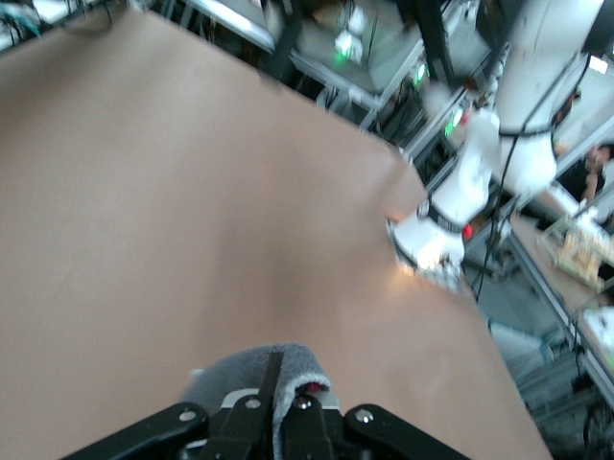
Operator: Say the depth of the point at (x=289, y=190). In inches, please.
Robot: Around 36.3 in.
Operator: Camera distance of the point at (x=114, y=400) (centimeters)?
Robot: Looks like 41.4 cm.
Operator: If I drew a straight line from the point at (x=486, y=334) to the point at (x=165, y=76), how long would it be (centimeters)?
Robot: Looks like 108.3 cm.
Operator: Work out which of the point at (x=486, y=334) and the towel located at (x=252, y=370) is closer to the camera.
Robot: Going with the towel located at (x=252, y=370).
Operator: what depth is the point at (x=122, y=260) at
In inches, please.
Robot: Roughly 21.3 in.
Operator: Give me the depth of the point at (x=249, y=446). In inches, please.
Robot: It's about 3.6 in away.
